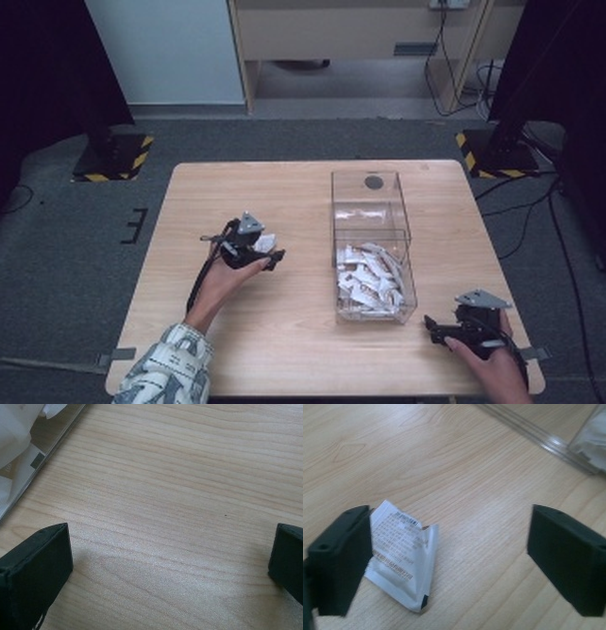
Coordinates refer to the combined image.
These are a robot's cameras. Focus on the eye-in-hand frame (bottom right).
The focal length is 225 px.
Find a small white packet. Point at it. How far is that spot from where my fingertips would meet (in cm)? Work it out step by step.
Where the fingertips would meet: at (445, 521), depth ~ 11.4 cm
Small white packet: at (400, 553), depth ~ 13.7 cm
Ahead = object depth - fingertip depth = 13.7 - 11.4 = 2.3 cm
Right of the fingertips ~ -2.5 cm
Down from the fingertips ~ 2.1 cm
Straight-line distance = sqrt(ahead**2 + right**2 + down**2) = sqrt(2.3**2 + (-2.5)**2 + 2.1**2) = 4.0 cm
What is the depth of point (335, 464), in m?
0.18
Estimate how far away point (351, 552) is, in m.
0.07
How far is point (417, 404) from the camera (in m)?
0.23
